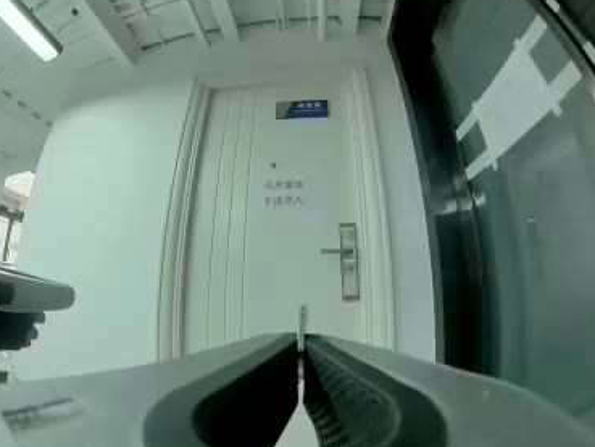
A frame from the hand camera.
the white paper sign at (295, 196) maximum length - 32.2 cm.
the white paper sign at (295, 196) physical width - 20.0 cm.
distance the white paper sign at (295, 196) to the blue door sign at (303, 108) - 52.0 cm.
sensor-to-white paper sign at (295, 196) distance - 115.3 cm.
